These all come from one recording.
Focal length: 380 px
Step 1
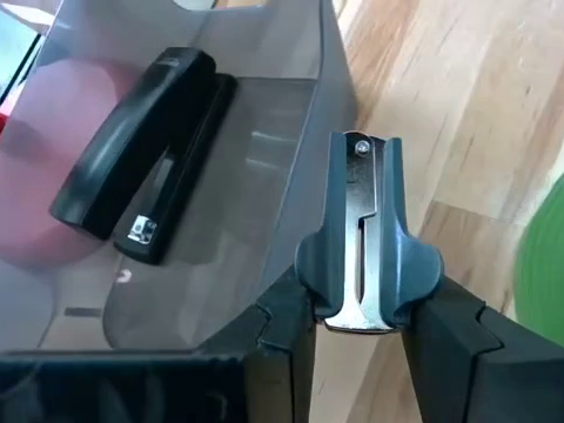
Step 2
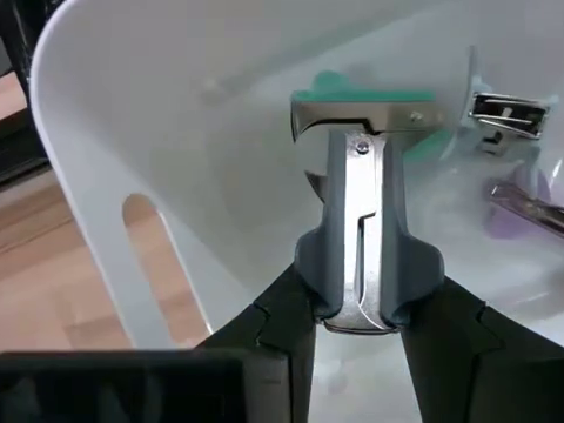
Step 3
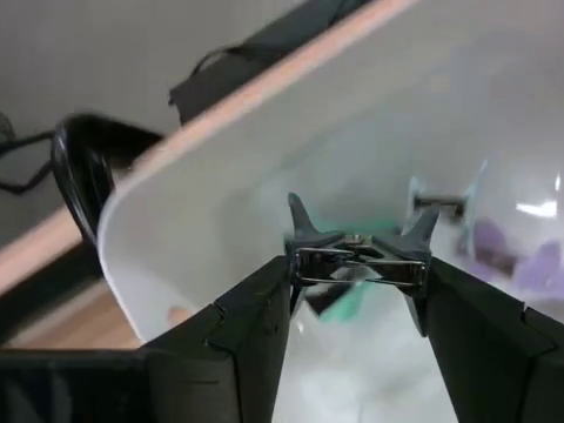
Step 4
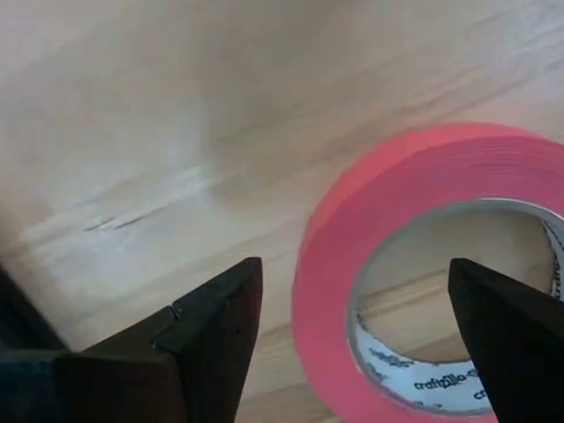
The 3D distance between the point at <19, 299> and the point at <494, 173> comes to 18 cm.
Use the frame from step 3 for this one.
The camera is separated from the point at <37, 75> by 123 cm.
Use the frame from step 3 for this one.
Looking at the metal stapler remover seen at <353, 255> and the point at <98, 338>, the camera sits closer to the metal stapler remover seen at <353, 255>.
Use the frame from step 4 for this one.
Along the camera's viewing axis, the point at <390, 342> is 15 cm out.
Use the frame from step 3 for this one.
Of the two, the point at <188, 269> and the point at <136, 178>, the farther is the point at <188, 269>.
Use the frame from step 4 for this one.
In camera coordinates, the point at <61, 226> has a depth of 15 cm.
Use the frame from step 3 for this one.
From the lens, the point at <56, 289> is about 21 cm away.
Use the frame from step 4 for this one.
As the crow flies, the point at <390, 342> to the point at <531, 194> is 8 cm.
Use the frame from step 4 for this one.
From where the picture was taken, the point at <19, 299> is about 16 cm away.
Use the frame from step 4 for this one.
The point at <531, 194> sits 10 cm from the camera.
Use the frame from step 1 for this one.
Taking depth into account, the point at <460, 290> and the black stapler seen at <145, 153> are 17 cm apart.
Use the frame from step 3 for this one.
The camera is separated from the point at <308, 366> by 19 cm.
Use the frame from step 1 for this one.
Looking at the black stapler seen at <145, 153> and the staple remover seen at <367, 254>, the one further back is the black stapler.
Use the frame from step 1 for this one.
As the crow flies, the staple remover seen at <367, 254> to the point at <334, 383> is 10 cm.
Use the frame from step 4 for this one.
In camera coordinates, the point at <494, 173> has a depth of 10 cm.
